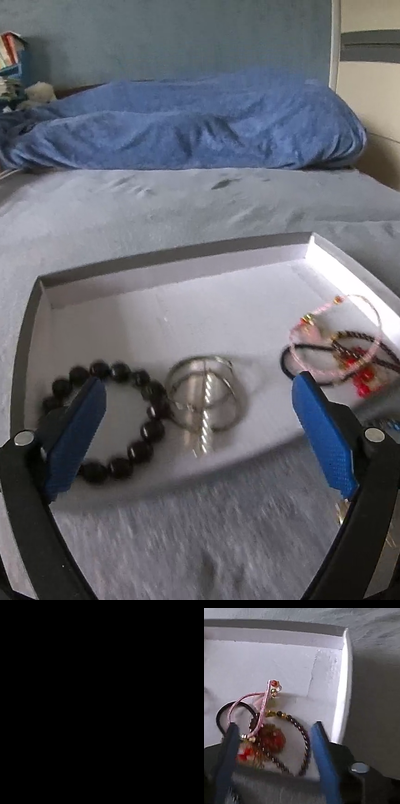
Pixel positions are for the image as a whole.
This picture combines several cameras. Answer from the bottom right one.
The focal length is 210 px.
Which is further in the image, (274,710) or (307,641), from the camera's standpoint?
(307,641)

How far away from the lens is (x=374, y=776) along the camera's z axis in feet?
0.248

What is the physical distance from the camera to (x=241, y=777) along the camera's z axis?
16.9cm

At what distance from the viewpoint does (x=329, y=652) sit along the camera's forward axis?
0.265 meters

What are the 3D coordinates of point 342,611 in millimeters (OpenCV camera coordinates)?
(77, -168, 357)

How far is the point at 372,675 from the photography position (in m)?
0.247

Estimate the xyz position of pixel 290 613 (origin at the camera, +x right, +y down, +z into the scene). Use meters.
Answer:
(-0.018, -0.163, 0.355)

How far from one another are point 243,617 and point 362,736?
294mm

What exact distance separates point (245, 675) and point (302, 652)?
7.8cm

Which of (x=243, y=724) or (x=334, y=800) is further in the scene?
(x=243, y=724)

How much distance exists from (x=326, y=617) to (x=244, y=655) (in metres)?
0.164

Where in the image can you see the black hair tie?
[238,716]

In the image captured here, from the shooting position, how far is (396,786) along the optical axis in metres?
0.078

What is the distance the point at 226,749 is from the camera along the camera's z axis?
0.091 metres

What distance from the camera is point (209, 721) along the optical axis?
0.204 meters

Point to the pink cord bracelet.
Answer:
(255, 702)

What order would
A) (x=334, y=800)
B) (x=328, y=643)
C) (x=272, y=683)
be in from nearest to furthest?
(x=334, y=800) < (x=272, y=683) < (x=328, y=643)

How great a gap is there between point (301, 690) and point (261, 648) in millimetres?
94

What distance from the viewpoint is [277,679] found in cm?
24.1
